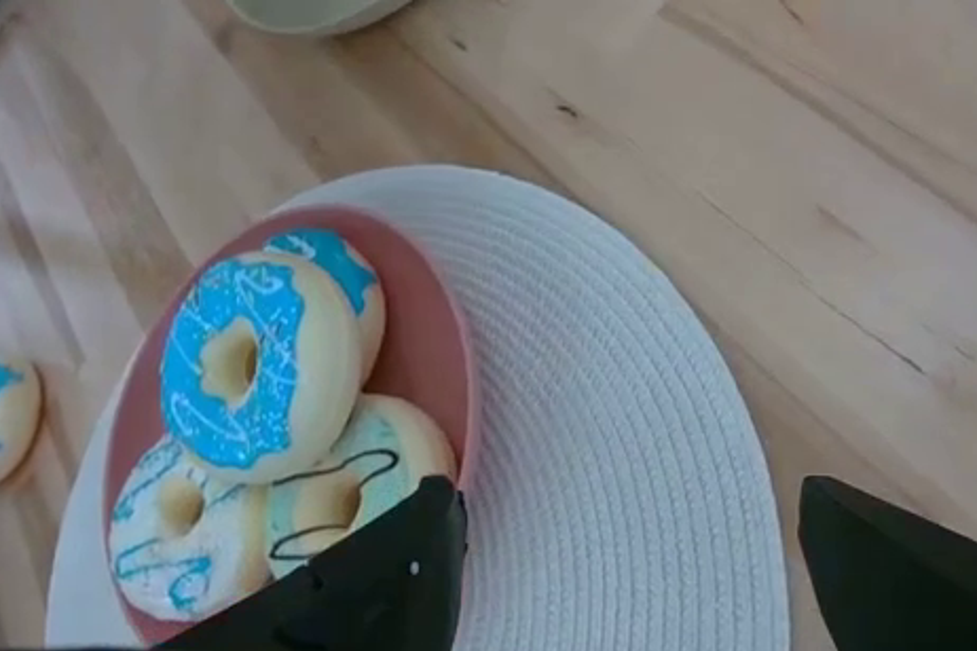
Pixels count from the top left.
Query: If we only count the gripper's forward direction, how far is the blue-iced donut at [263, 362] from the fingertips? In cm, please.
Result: 12.2
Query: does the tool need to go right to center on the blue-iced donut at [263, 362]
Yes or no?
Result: no
